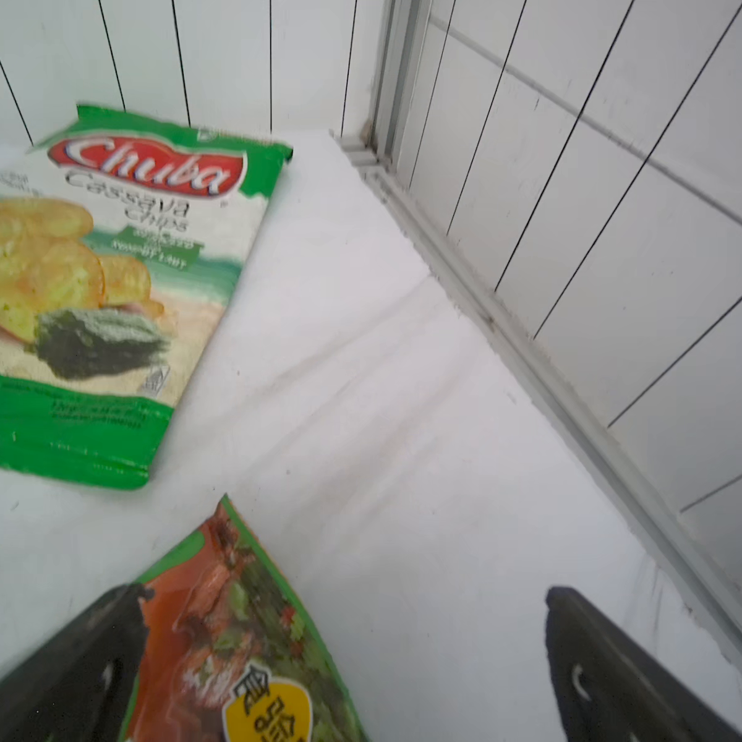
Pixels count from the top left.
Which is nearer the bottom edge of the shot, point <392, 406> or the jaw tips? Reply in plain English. The jaw tips are closer to the bottom edge than point <392, 406>.
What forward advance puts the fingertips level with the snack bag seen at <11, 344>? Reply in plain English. Counting only the direction the gripper points, the snack bag seen at <11, 344> is ahead of the jaw tips by 5 inches.
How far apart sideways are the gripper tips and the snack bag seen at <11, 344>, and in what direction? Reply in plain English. The left/right displacement of the snack bag seen at <11, 344> relative to the tool tip is 6 inches to the left.
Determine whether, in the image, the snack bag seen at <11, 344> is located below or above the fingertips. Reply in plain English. In the image, the snack bag seen at <11, 344> is above the fingertips.
